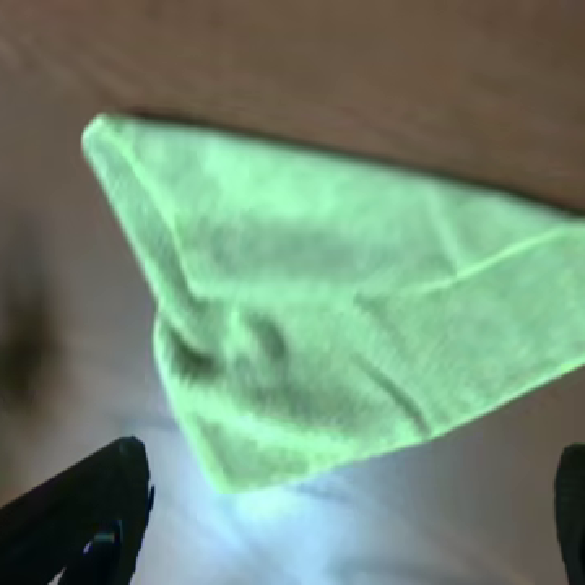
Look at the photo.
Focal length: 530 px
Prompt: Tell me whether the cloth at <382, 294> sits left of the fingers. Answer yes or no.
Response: No.

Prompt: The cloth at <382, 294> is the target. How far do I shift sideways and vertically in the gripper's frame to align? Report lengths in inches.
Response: It's 0.8 in to the right and 2.7 in down in the gripper's frame.

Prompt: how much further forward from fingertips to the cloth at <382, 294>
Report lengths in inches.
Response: Close to 8.9 in.

